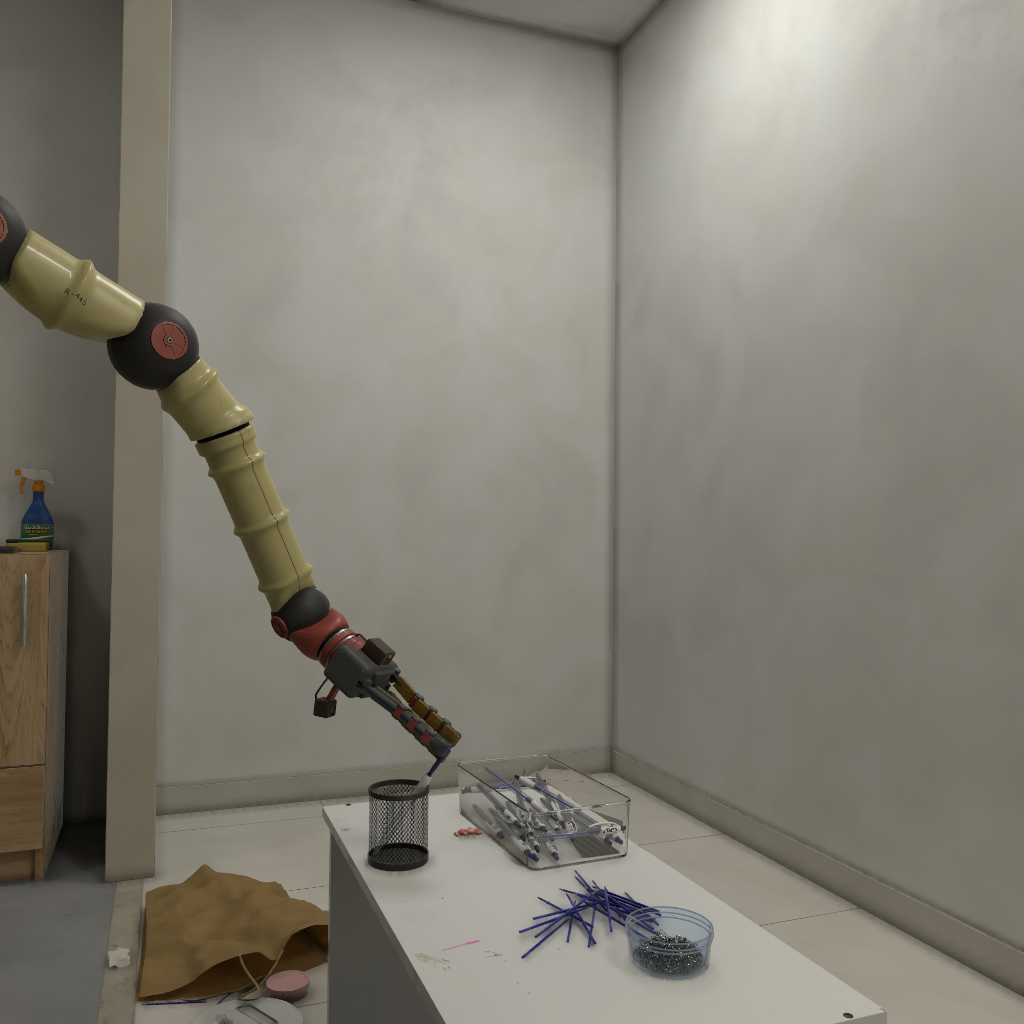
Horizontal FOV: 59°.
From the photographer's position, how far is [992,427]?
174.3 centimetres

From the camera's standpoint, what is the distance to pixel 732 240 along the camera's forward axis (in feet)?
8.41

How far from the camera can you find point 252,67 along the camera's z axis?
9.144 ft

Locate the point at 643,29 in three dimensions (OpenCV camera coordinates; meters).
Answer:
(0.450, -1.649, 3.072)

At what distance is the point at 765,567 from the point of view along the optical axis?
2.39 meters

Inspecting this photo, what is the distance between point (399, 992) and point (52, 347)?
2020 mm

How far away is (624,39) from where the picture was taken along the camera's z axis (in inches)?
125.72

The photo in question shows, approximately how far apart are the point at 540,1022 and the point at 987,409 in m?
1.46

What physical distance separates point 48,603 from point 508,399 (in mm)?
1555

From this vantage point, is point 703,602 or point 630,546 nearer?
point 703,602

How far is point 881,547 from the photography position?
2.01m

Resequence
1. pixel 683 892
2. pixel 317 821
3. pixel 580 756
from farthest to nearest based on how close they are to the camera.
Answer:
pixel 580 756 > pixel 317 821 > pixel 683 892

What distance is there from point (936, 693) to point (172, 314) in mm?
1619

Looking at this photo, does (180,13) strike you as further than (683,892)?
Yes

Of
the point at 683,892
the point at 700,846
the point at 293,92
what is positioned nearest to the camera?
the point at 683,892

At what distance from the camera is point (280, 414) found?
2798 mm

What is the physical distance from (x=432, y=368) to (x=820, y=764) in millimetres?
1687

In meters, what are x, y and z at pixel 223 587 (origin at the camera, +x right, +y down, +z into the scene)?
(-0.876, 0.229, 2.728)

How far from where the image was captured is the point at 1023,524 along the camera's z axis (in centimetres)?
167.6

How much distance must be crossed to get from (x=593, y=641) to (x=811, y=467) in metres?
1.19

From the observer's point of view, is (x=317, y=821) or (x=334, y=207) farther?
(x=334, y=207)

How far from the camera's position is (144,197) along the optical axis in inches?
86.33

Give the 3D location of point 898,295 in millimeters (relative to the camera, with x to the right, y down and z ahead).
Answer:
(849, -476, 1975)
